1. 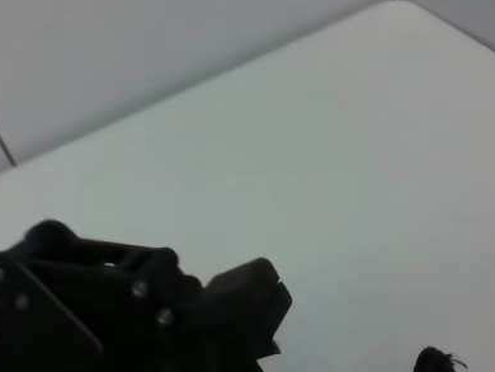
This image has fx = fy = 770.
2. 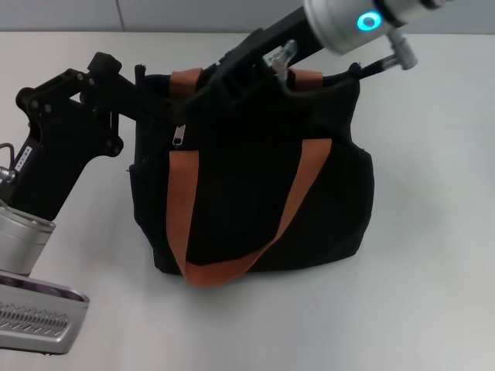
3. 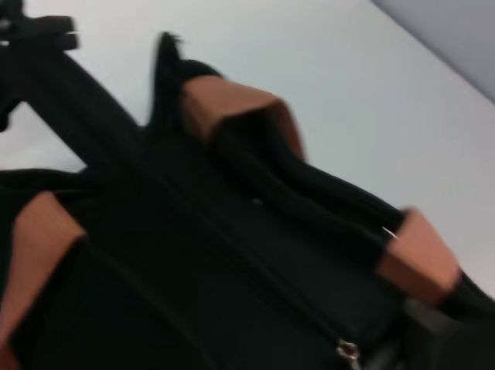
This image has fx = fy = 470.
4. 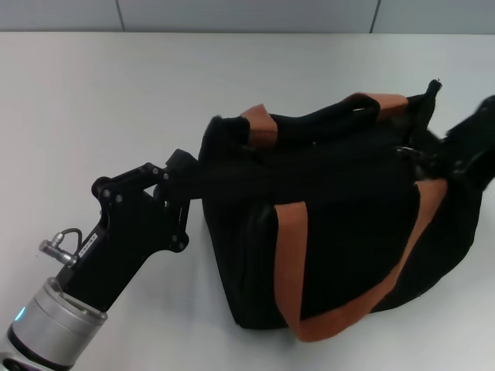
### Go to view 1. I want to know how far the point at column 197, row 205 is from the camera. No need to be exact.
59 cm

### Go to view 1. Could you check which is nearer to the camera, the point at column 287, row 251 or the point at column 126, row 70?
the point at column 287, row 251

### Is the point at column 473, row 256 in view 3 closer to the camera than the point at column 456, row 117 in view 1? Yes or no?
yes

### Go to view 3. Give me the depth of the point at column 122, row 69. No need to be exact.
49 cm

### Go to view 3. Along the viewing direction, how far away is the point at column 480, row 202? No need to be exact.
43 cm

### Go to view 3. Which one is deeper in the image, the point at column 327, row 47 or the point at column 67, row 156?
the point at column 327, row 47

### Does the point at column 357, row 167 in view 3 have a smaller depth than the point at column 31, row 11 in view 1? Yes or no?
yes

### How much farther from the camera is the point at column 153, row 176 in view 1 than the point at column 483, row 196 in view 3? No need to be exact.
20 cm

